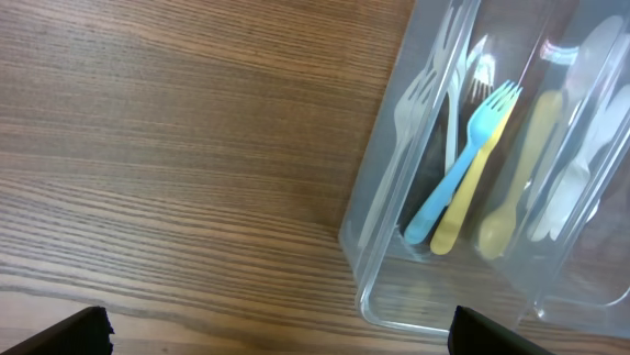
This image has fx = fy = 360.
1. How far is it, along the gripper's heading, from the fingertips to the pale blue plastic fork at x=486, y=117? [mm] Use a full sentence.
The approach-axis offset between the TCP and the pale blue plastic fork at x=486, y=117 is 242 mm.
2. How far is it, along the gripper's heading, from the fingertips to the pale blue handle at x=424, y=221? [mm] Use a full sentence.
The approach-axis offset between the TCP and the pale blue handle at x=424, y=221 is 220 mm.
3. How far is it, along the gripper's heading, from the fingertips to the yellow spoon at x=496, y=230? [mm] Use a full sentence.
The approach-axis offset between the TCP and the yellow spoon at x=496, y=230 is 231 mm.
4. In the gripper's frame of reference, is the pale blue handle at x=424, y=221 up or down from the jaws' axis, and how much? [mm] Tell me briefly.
Shift 94 mm down.
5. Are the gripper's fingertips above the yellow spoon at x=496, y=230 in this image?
No.
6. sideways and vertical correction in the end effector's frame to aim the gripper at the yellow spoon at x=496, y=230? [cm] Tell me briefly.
Go 21.3 cm right and 11.0 cm down.
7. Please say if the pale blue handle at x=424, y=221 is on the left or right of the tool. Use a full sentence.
Relative to my fingers, the pale blue handle at x=424, y=221 is on my right.
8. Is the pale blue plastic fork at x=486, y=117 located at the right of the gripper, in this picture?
yes
